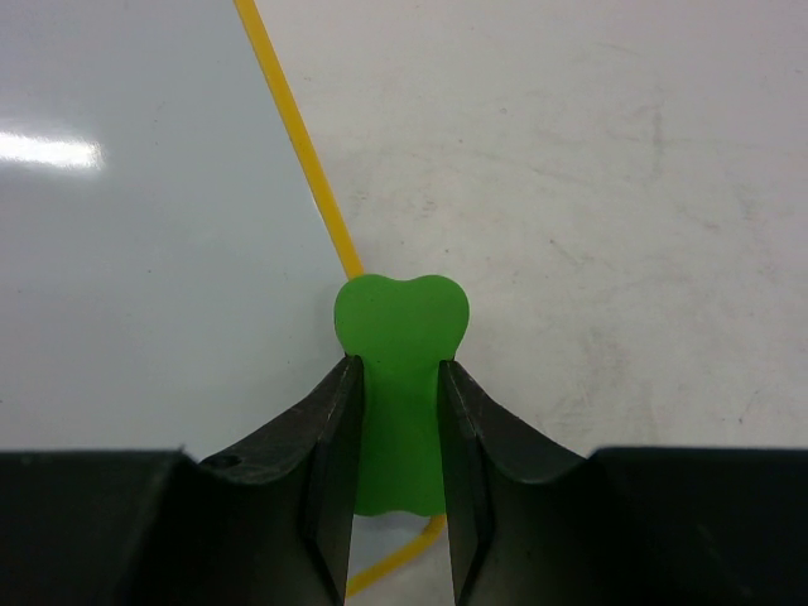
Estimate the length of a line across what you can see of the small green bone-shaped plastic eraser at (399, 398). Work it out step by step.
True size ≈ 6.6 cm
Endpoints: (398, 510), (402, 281)
Apparent size = √((402 - 398)² + (510 - 281)²) = 229 px
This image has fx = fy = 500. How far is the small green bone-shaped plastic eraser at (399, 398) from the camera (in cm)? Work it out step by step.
Distance = focal length × true size / apparent size = 500 × 6.6 / 229 = 14.4 cm
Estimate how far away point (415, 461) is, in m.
0.144
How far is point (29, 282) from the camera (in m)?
0.129
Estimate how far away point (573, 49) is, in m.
0.337
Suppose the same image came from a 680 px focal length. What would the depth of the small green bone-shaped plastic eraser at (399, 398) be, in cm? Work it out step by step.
Distance = focal length × true size / apparent size = 680 × 6.6 / 229 = 19.6 cm
